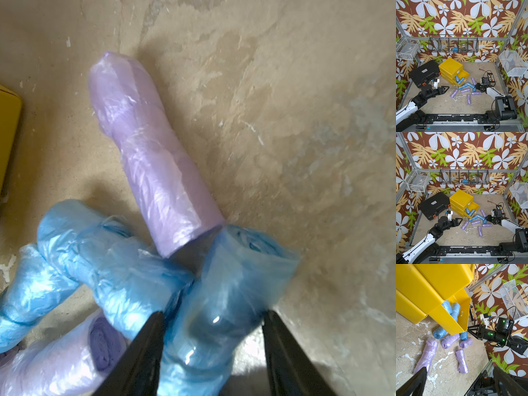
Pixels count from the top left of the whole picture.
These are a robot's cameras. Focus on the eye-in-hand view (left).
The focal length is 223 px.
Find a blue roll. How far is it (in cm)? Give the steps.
Position in the image: (225, 294)
Edge pixels: (182, 298), (247, 335)
Size in pixels = sqrt((247 - 182)^2 + (335 - 298)^2) = 75 px
Actual size: about 3.3 cm
Depth = focal length * actual size / size in pixels = 223 * 3.3 / 75 = 9.8 cm
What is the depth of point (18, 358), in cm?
16.8
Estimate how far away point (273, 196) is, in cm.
11.9
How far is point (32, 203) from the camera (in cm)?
20.4
